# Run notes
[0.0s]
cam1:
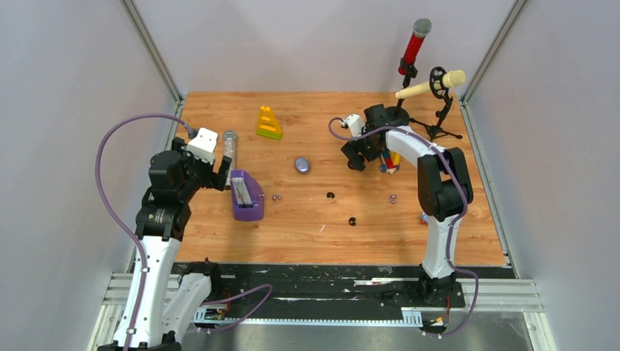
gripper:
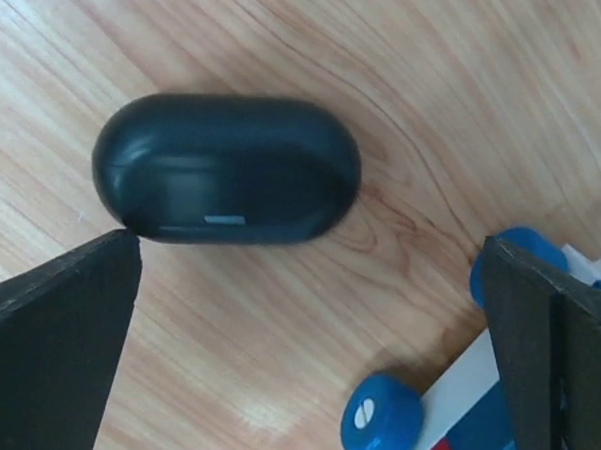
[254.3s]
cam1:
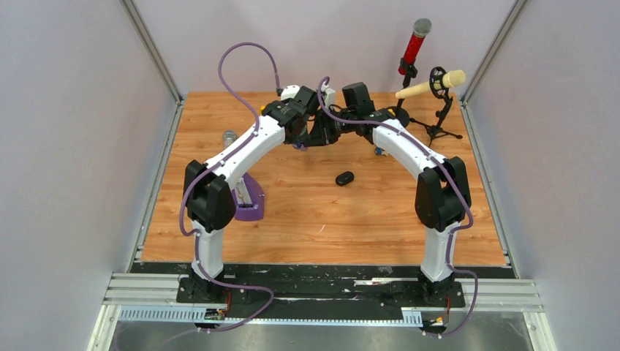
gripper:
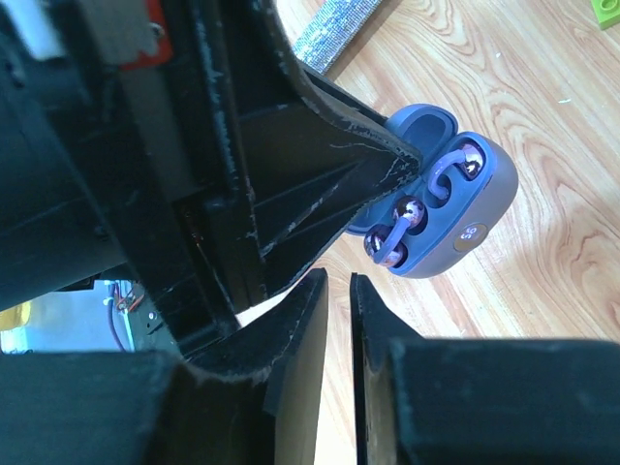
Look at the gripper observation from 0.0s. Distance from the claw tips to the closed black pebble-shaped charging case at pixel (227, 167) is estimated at 2.9 cm.
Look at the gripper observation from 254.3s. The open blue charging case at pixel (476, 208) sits 5.6 cm from the gripper's fingertips.
